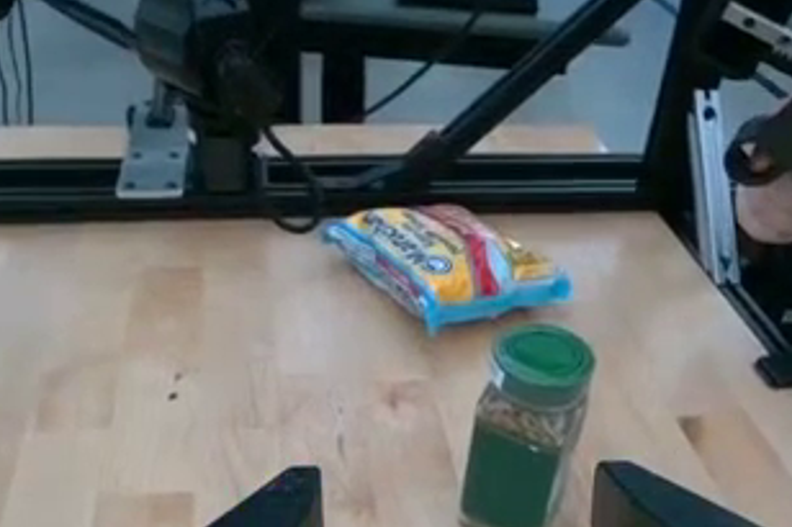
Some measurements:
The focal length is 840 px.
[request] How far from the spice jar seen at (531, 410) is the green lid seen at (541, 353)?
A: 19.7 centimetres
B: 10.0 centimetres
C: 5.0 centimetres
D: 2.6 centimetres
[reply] D
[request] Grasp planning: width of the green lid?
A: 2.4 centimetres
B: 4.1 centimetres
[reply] B
